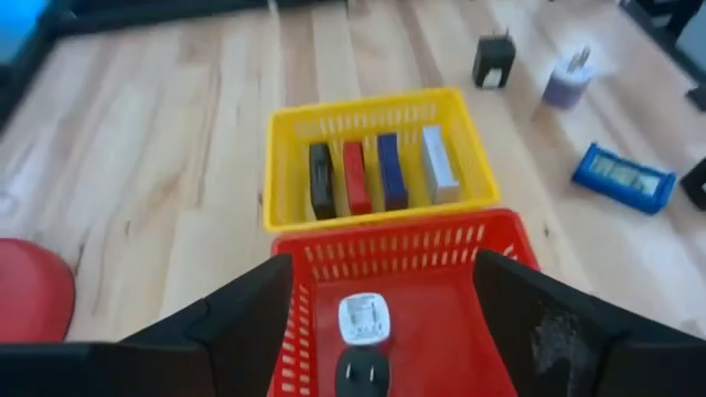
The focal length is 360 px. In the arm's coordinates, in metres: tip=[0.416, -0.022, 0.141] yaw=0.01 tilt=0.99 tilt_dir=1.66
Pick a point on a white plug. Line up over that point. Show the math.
White plug: at (362, 320)
Where the gripper would land: (398, 367)
Gap right in the image ~ -0.019 m
Gap up in the image ~ 0.018 m
Image right, in the arm's axes = (cos(yaw), sin(yaw)) = (cos(0.01), sin(0.01)) = (1.000, 0.010)
Image up, in the arm's axes = (-sin(yaw), cos(yaw)) = (-0.010, 1.000)
Move = gap right * image right + gap up * image up = -0.019 * (1.000, 0.010) + 0.018 * (-0.010, 1.000) = (-0.019, 0.018) m
Target = tip + move = (0.416, -0.022) + (-0.019, 0.018) = (0.397, -0.004) m
Distance to move = sqrt((-0.019)**2 + 0.018**2) = 0.026 m
Lined up before moving (within 0.02 m)? 0.026 >= 0.02, so no
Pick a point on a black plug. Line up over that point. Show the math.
Black plug: at (362, 374)
Where the gripper would land: (398, 367)
Gap right in the image ~ -0.019 m
Gap up in the image ~ -0.010 m
Image right, in the arm's axes = (cos(yaw), sin(yaw)) = (cos(0.01), sin(0.01)) = (1.000, 0.010)
Image up, in the arm's axes = (-sin(yaw), cos(yaw)) = (-0.010, 1.000)
Move = gap right * image right + gap up * image up = -0.019 * (1.000, 0.010) + (-0.010) * (-0.010, 1.000) = (-0.019, -0.010) m
Target = tip + move = (0.416, -0.022) + (-0.019, -0.010) = (0.397, -0.032) m
Distance to move = sqrt((-0.019)**2 + (-0.010)**2) = 0.021 m
Lined up before moving (within 0.02 m)? 0.021 >= 0.02, so no
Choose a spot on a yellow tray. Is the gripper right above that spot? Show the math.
Yellow tray: at (289, 130)
Where the gripper would land: (398, 367)
Gap right in the image ~ -0.077 m
Gap up in the image ~ 0.173 m
Image right, in the arm's axes = (cos(yaw), sin(yaw)) = (cos(0.01), sin(0.01)) = (1.000, 0.010)
Image up, in the arm's axes = (-sin(yaw), cos(yaw)) = (-0.010, 1.000)
Move = gap right * image right + gap up * image up = -0.077 * (1.000, 0.010) + 0.173 * (-0.010, 1.000) = (-0.079, 0.172) m
Target = tip + move = (0.416, -0.022) + (-0.079, 0.172) = (0.337, 0.150) m
Distance to move = sqrt((-0.079)**2 + 0.172**2) = 0.189 m
Lined up (within 0.02 m)? 0.189 >= 0.02, so no
